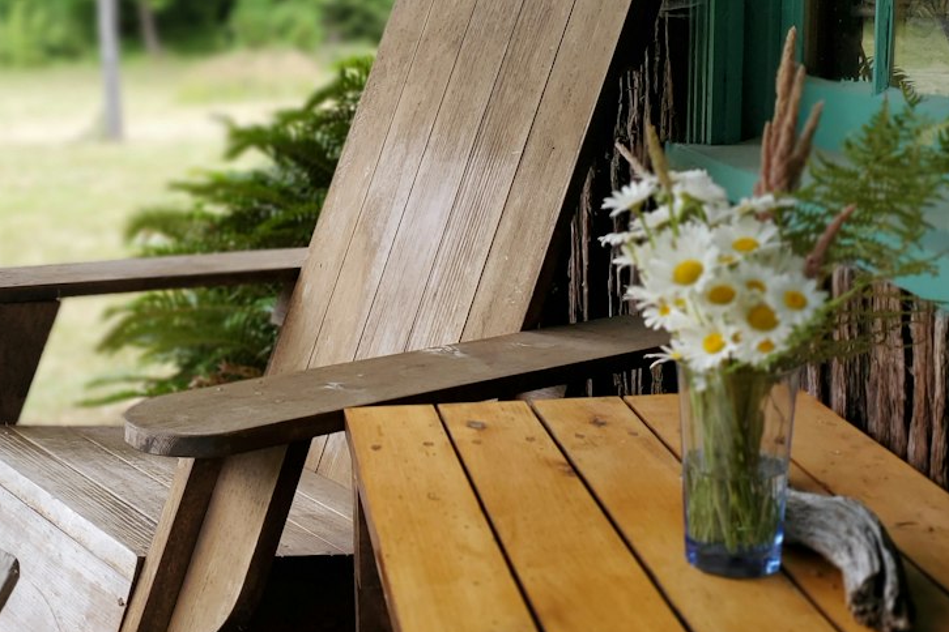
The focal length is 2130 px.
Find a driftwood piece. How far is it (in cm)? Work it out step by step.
Pixel: (855, 558)
Endpoints: (795, 490), (910, 631)
Size in the image = √((910 - 795)² + (631 - 490)²) = 182 px
True size ≈ 11.8 cm
Distance = focal length × true size / size in the image = 2130 × 11.8 / 182 = 138.1 cm
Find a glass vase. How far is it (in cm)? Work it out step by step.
Pixel: (736, 468)
Endpoints: (735, 577), (737, 366)
Size in the image = √((737 - 735)² + (577 - 366)²) = 211 px
True size ≈ 13.9 cm
Distance = focal length × true size / size in the image = 2130 × 13.9 / 211 = 140.3 cm
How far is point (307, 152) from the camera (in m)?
3.417
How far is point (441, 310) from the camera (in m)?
2.154
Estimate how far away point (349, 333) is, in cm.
228.4
